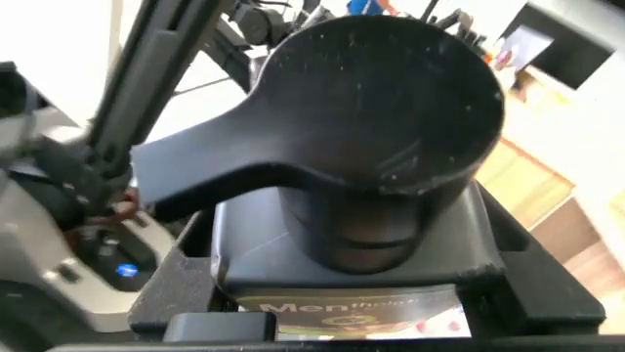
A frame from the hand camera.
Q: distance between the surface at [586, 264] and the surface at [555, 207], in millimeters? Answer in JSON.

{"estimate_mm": 185}

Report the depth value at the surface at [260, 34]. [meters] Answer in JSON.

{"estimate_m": 0.524}

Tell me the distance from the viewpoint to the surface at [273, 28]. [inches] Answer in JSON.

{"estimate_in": 20.6}

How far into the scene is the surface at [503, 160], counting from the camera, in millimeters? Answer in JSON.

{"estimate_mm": 972}

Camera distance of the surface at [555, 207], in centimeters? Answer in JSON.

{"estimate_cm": 94.1}

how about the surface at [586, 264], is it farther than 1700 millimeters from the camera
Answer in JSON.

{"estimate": false}

